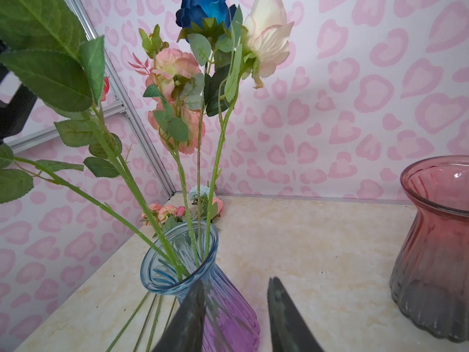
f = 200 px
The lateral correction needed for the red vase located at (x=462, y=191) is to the right.
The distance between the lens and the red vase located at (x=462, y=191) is two hundred twenty-four millimetres.
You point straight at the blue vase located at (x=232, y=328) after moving two millimetres left and two hundred nineteen millimetres down.
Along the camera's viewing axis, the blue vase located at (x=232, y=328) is two hundred eighty millimetres out.
